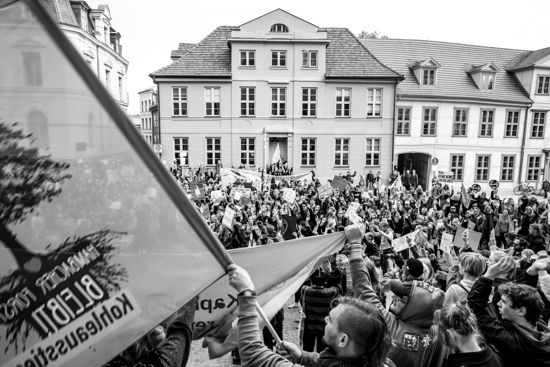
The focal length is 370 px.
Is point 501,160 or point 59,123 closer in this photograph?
point 59,123

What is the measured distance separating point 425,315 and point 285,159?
87.6 feet

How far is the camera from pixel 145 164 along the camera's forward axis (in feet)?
6.93

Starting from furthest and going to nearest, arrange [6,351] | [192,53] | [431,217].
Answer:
[192,53]
[431,217]
[6,351]

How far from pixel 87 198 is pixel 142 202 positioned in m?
0.28

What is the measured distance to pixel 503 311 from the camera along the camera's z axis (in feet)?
10.7

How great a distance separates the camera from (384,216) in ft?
42.0

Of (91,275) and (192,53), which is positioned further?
(192,53)

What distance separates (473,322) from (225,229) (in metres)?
8.80

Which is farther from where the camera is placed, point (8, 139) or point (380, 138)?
point (380, 138)

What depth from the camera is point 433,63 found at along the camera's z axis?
3080 centimetres

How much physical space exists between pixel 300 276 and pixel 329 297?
85.0 inches

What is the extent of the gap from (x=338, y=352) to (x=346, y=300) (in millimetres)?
289

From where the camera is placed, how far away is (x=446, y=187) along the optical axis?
21453 millimetres

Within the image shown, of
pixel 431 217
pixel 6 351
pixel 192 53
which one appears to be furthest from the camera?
pixel 192 53

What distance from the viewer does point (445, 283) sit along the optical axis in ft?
17.6

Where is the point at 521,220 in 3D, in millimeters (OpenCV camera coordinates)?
(8534, 1278, 12797)

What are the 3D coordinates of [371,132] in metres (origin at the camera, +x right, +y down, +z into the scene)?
(7.66, -4.06, 29.38)

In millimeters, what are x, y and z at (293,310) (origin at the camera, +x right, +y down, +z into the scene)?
(425, 2891, 8422)

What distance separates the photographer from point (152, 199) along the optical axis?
2119mm

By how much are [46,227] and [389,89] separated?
1178 inches

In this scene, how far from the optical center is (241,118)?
1134 inches

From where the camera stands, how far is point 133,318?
198 centimetres
